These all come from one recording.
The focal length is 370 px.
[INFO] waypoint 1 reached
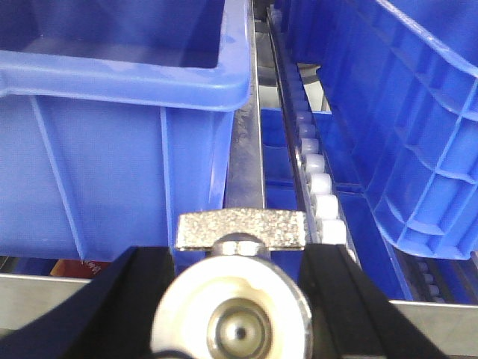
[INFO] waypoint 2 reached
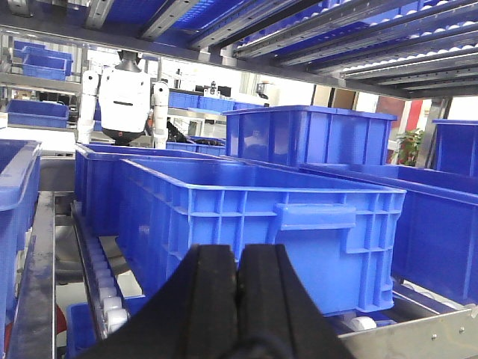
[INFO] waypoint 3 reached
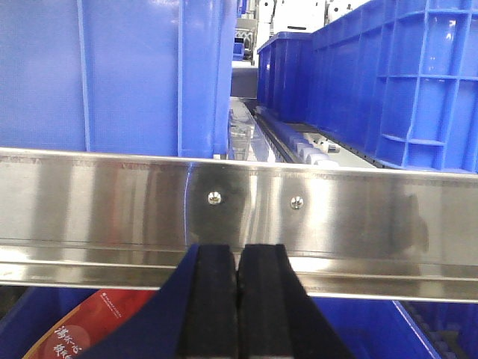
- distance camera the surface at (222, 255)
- About 105 millimetres
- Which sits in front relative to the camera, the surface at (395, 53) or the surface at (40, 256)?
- The surface at (40, 256)
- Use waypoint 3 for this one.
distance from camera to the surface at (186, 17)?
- About 248 millimetres
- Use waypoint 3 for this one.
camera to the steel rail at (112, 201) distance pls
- About 268 millimetres
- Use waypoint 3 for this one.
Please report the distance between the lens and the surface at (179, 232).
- About 268 millimetres
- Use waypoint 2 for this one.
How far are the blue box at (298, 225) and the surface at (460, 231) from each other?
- About 321 millimetres
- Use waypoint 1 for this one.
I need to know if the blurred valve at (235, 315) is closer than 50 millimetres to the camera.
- No
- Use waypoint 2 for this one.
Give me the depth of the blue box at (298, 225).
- About 410 millimetres
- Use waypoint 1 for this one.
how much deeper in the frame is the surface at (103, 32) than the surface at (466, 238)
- About 310 millimetres
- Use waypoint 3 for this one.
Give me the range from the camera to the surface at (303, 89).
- About 709 millimetres
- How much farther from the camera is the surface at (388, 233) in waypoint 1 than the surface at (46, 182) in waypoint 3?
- 58 millimetres
